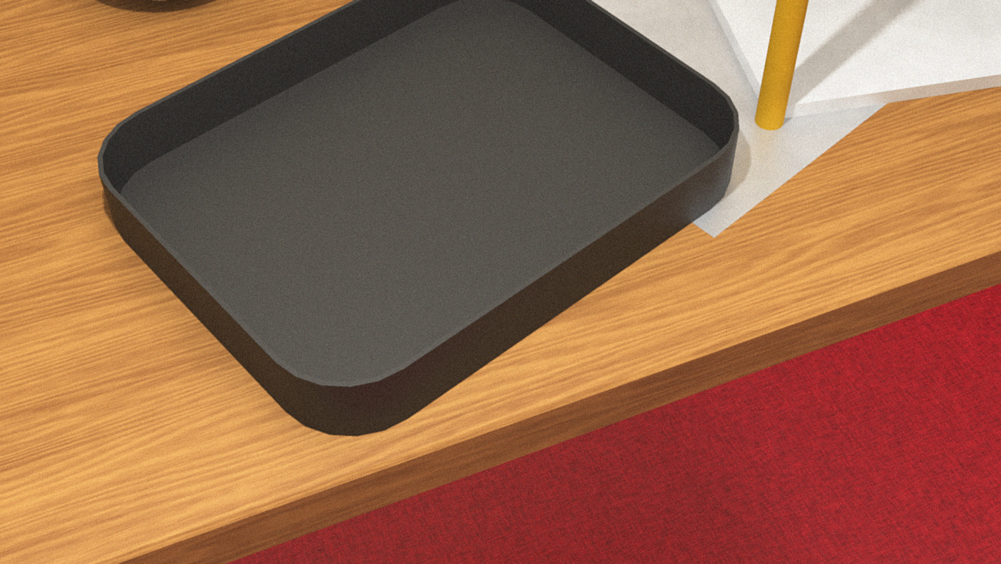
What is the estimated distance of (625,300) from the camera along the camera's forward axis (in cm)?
58.2

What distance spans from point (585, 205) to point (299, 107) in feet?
0.491

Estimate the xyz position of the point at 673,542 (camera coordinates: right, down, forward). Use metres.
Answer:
(0.197, 0.295, 1.559)

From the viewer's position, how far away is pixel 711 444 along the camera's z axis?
1.647 meters

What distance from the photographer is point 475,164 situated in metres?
0.632

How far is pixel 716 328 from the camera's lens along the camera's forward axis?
0.572 m

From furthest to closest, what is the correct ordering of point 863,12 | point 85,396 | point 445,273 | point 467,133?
point 863,12, point 467,133, point 445,273, point 85,396

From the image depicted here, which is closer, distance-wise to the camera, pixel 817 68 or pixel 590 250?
pixel 590 250

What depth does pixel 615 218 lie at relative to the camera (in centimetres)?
61.0

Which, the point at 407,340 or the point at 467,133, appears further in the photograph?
the point at 467,133

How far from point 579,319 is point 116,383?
7.52 inches

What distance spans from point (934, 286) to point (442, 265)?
0.709 ft

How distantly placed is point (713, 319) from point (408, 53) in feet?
0.712

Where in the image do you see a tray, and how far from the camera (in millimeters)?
[413, 190], 621 millimeters

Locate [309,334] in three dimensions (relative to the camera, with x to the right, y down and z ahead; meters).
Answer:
(-0.079, 0.022, 0.566)

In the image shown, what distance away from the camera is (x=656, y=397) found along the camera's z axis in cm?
57.4

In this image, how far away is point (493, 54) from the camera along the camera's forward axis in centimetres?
68.4

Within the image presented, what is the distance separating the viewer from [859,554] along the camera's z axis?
5.080 ft
